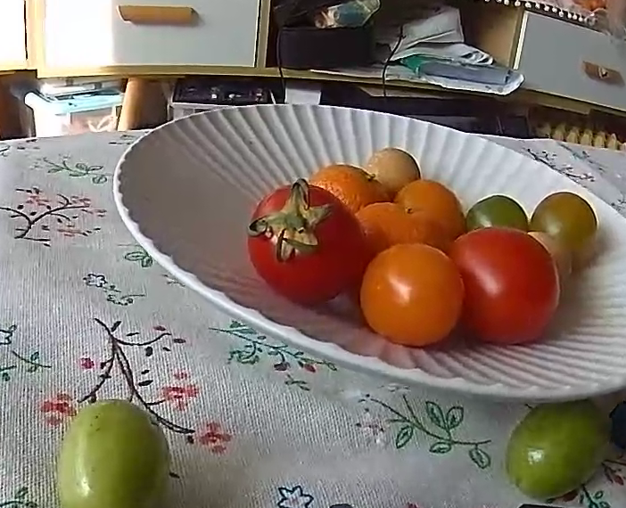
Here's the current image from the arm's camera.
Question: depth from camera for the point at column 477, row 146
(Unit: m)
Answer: It's 0.317 m away.

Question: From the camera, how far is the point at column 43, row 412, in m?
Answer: 0.168 m.

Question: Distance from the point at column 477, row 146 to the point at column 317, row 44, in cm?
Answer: Just about 87.4 cm.

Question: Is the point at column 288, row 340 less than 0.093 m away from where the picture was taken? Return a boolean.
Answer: False

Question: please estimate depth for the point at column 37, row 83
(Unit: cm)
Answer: The depth is 109.2 cm.

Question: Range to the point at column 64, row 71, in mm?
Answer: The camera is 1025 mm from the point at column 64, row 71.

